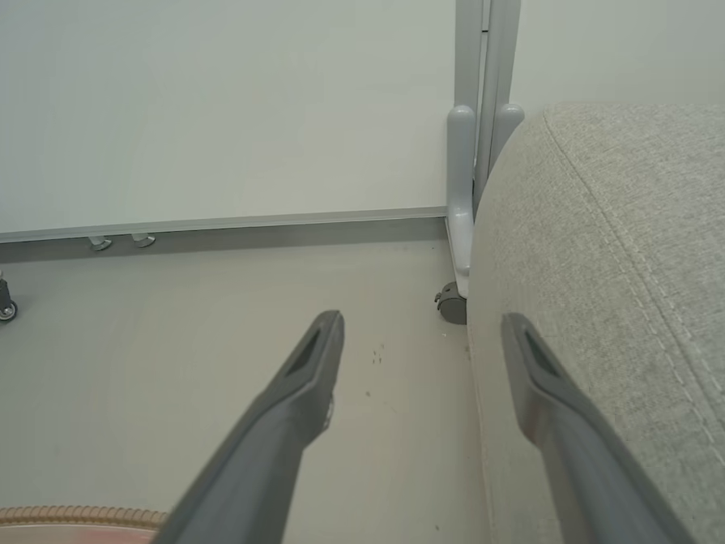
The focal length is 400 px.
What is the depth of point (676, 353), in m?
0.130
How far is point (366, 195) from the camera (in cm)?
63.7
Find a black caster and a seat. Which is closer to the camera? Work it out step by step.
Black caster: at (449, 305), depth ≈ 55.0 cm
Seat: at (699, 284), depth ≈ 13.9 cm
Compare the depths: 13.9 < 55.0
Answer: seat
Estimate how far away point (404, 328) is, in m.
0.562
